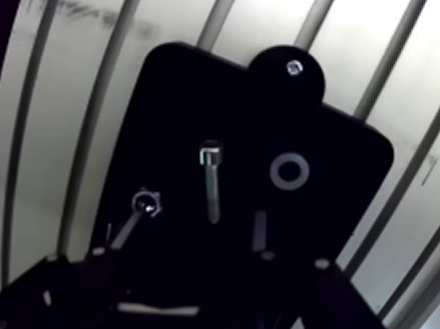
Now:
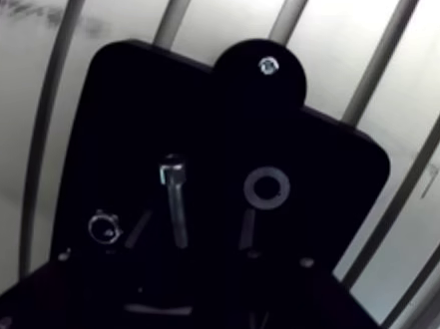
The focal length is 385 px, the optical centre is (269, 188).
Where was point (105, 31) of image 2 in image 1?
[155, 33]
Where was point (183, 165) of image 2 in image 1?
[220, 149]
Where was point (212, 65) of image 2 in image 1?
[246, 66]
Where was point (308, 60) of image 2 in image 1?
[327, 64]
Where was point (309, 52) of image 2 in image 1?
[328, 57]
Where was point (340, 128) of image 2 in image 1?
[353, 121]
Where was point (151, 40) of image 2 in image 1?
[194, 43]
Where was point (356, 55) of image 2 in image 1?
[366, 61]
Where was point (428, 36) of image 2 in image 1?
[427, 45]
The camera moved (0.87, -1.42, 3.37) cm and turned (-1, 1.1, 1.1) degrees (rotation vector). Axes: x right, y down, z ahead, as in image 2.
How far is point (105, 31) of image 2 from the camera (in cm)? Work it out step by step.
Match in image 1: (155, 33)
Lens distortion: too large to triangulate
Estimated depth: about 16.0 cm
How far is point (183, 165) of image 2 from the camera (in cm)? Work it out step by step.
Match in image 1: (220, 149)
Lens distortion: small
Without the rotation = (220, 149) rotated by (1, -1.1, -1.1) degrees = (212, 143)
Shift in x = 212 - 183 = 29 px
Pixels from centre = 212 - 269 = -57 px
Depth = (focal length * move right - pixels from centre * move ahead) / shift = (385 * 0.87 - (-57) * 3.37) / 29 = (334.95 - (-192.09)) / 29 = 527.04 / 29 = 18.2 cm
